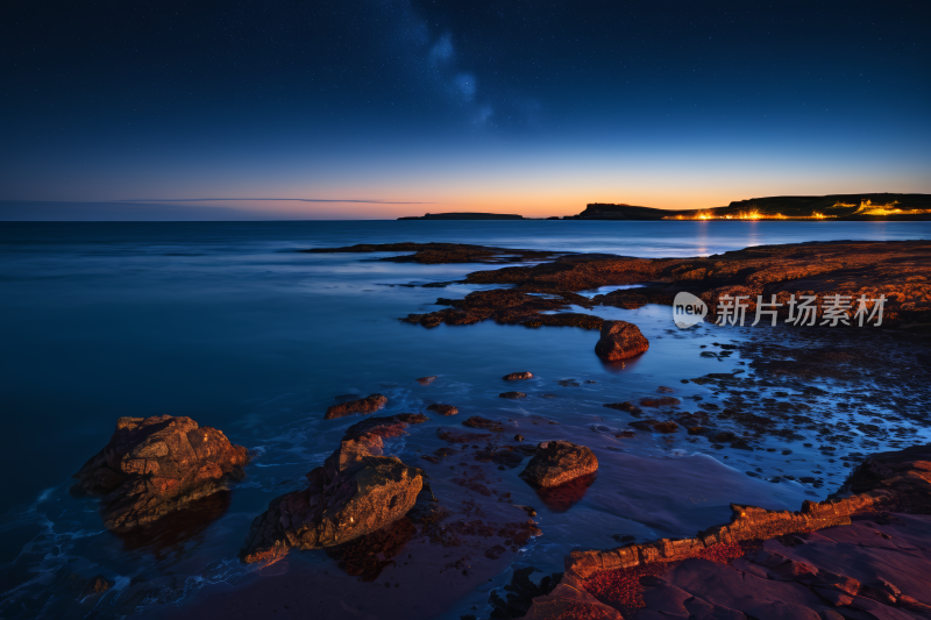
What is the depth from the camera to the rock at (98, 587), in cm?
435.9
